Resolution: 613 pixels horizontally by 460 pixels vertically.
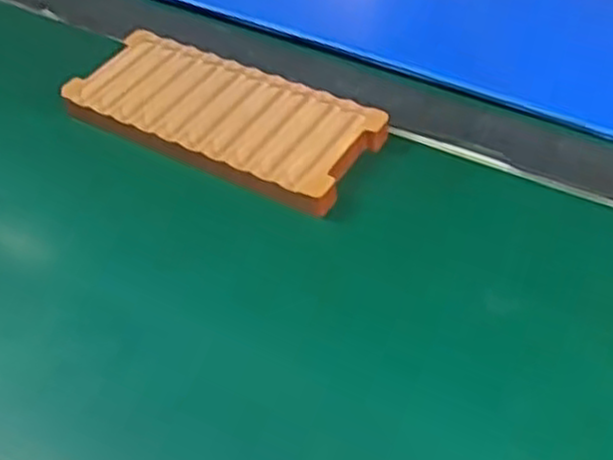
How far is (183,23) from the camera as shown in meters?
0.514

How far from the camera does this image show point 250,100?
0.430 m

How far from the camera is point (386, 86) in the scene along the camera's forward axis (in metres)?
0.447

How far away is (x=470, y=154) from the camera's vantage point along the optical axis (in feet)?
1.353

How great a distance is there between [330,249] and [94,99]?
0.171 meters

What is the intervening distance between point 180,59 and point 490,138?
7.32 inches

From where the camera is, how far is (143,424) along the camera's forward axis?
1.039 ft

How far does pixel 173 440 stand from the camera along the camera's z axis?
309 mm

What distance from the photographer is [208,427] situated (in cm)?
31.3

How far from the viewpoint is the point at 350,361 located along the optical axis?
1.099ft

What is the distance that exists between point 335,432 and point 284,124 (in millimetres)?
175

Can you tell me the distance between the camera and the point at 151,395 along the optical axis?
0.327m

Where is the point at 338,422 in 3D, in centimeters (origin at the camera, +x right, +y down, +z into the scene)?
(1.3, 8.0, 31.4)

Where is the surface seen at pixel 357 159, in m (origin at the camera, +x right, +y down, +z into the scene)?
(0.027, -0.037, 0.409)

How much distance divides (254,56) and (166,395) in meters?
0.230

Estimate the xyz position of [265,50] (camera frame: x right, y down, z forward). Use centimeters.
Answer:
(-2.5, -11.0, 48.1)

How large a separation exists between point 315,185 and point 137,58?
5.97 inches
